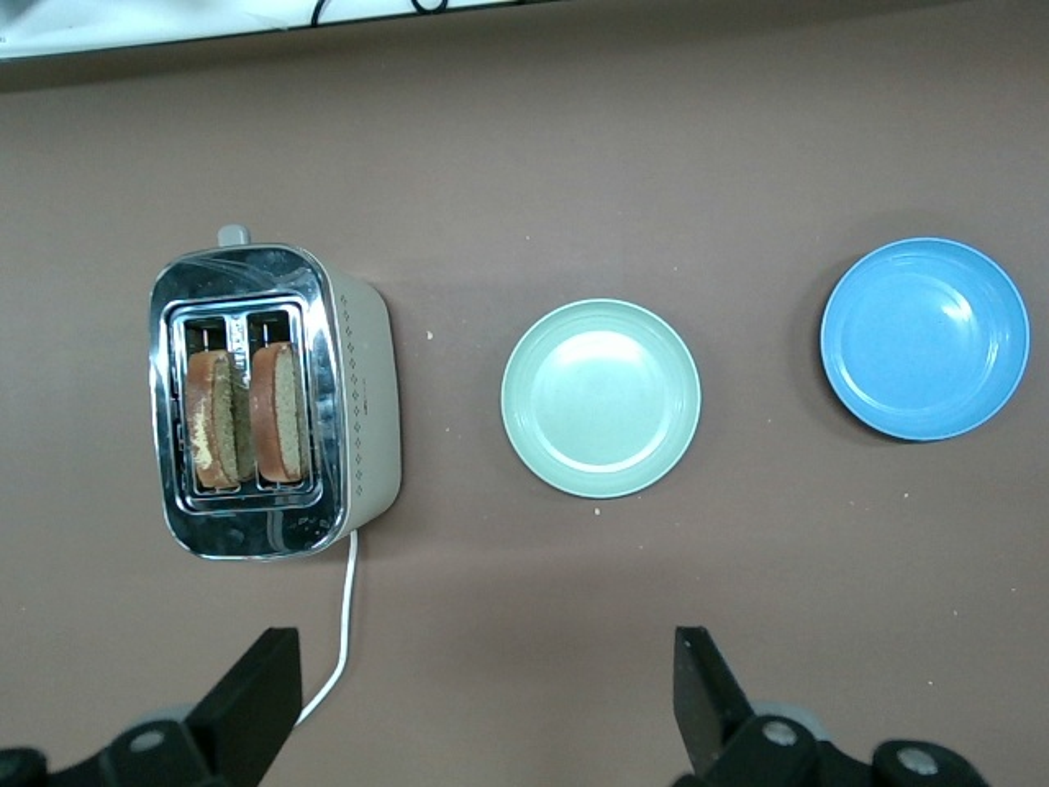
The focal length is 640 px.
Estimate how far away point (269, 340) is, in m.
0.523
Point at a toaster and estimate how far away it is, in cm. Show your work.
Location: (238, 295)
Edges: (264, 244), (286, 556)
Size in the image = sqrt((286 - 264)**2 + (556 - 244)**2) = 313 px
Physical size ~ 24.5 cm
Depth = focal length * physical size / size in the image = 640 * 24.5 / 313 = 50.1 cm
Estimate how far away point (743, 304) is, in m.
0.647
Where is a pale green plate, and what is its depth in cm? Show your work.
Location: (602, 397)
Edges: (502, 399), (700, 399)
Size in the image = 700 - 502 = 198 px
Physical size ~ 19.8 cm
Depth = focal length * physical size / size in the image = 640 * 19.8 / 198 = 64.0 cm
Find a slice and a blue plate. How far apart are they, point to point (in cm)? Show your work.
Slice: at (279, 425), depth ~ 45.7 cm
Blue plate: at (926, 332), depth ~ 62.6 cm
Gap across the image ~ 58.2 cm
Depth gap = 62.6 - 45.7 = 16.9 cm
Distance = sqrt(gap across the image**2 + depth gap**2) = sqrt(58.2**2 + 16.9**2) = 60.6 cm
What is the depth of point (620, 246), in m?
0.655
